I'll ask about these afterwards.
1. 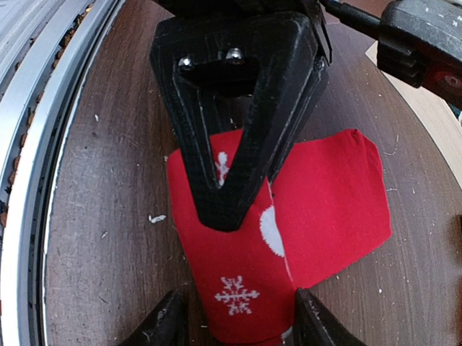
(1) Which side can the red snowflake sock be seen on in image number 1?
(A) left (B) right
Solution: B
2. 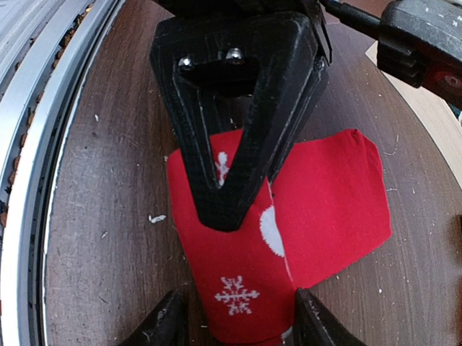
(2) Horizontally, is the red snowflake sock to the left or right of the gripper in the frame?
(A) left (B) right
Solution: B
